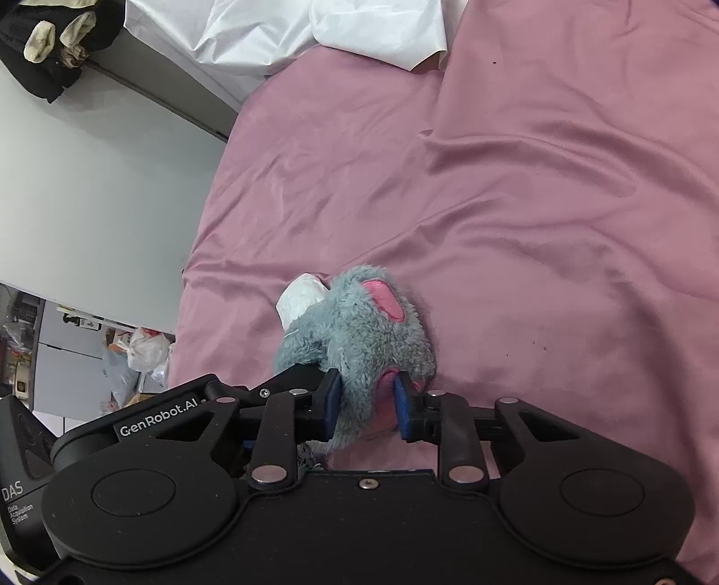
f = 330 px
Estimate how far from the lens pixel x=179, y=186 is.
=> I'd say 121.9 cm.
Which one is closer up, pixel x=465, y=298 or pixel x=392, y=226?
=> Pixel x=465, y=298 is nearer the lens.
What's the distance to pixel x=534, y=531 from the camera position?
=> It's roughly 3.8 cm from the lens.
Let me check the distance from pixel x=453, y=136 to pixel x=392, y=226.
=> About 7.2 cm, straight-line.
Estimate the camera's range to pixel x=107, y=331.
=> That's 138.7 cm.
